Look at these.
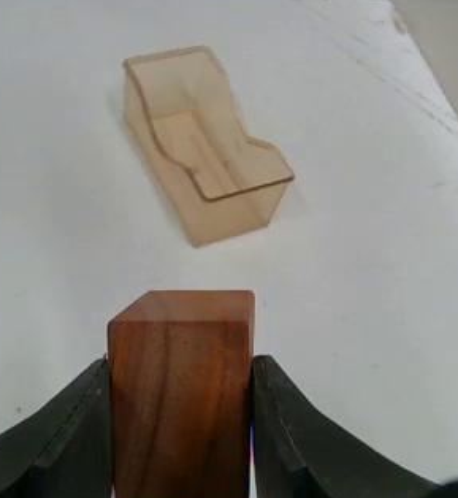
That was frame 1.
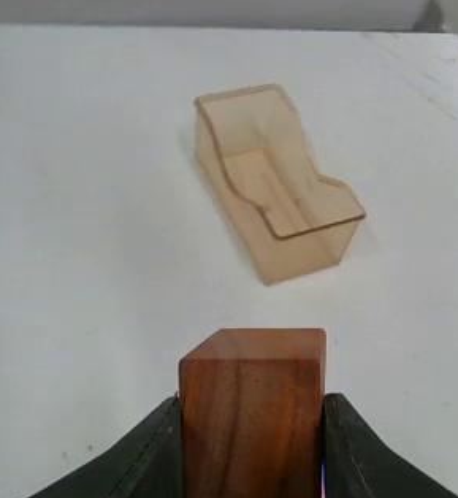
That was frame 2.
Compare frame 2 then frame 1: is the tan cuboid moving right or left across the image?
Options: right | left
left
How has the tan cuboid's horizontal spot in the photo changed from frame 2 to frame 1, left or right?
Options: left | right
left
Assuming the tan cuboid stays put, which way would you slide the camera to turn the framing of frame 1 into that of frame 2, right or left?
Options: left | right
left
